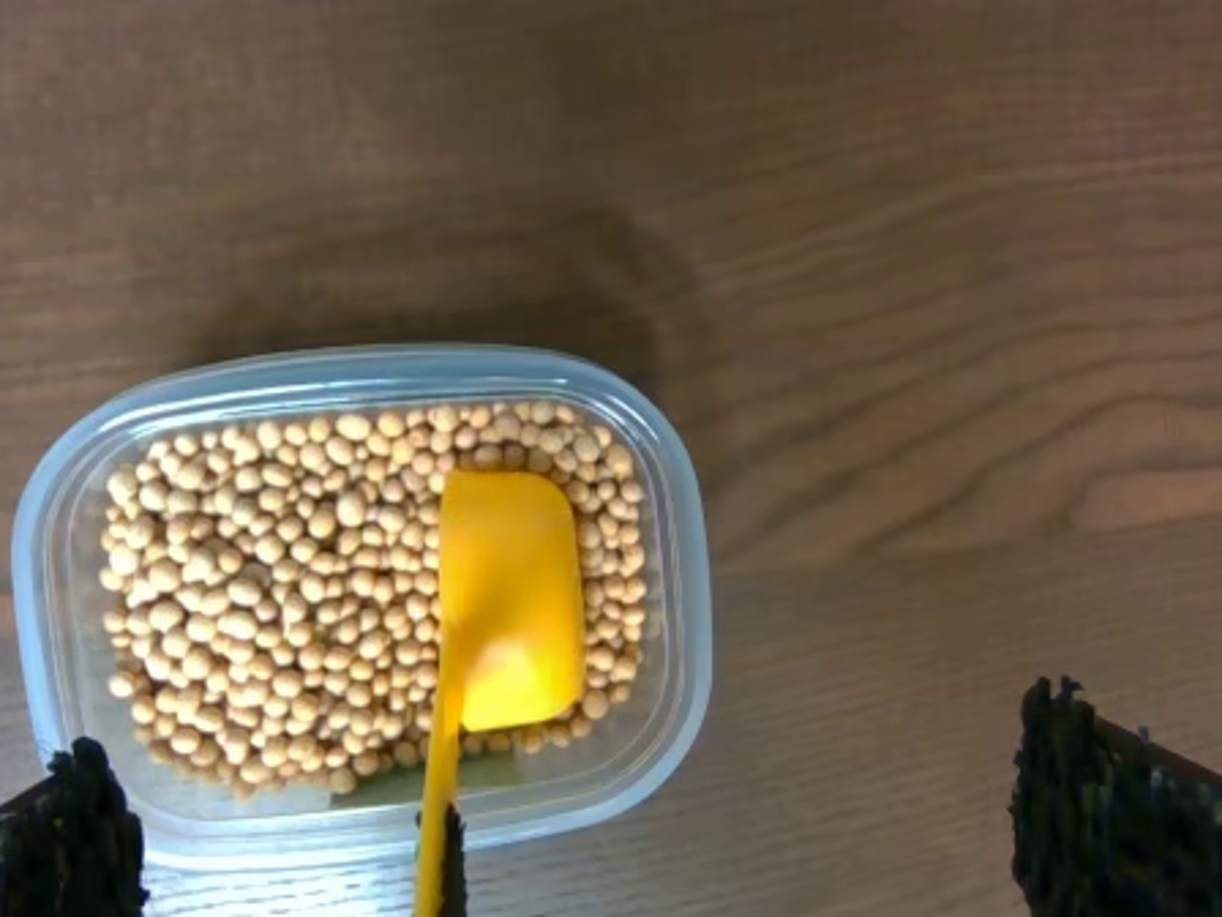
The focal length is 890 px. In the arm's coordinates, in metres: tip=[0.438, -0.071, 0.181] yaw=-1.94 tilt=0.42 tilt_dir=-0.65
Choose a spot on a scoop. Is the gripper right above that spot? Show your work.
Scoop: at (511, 563)
Where the gripper would land: (483, 625)
Gap right in the picture ≈ 0.007 m
Gap up in the picture ≈ 0.015 m
Picture right, in the arm's axes = (cos(yaw), sin(yaw)) = (cos(-1.94), sin(-1.94)) = (-0.361, -0.933)
Picture up, in the arm's axes = (-sin(yaw), cos(yaw)) = (0.933, -0.361)
Move = gap right × picture right + gap up × picture up = 0.007 × (-0.361, -0.933) + 0.015 × (0.933, -0.361) = (0.011, -0.012) m
Target = tip + move = (0.438, -0.071) + (0.011, -0.012) = (0.449, -0.083) m
Length of the move = √(0.011² + (-0.012)²) = 0.016 m
Lined up (within 0.02 m)? 0.016 < 0.02, so yes
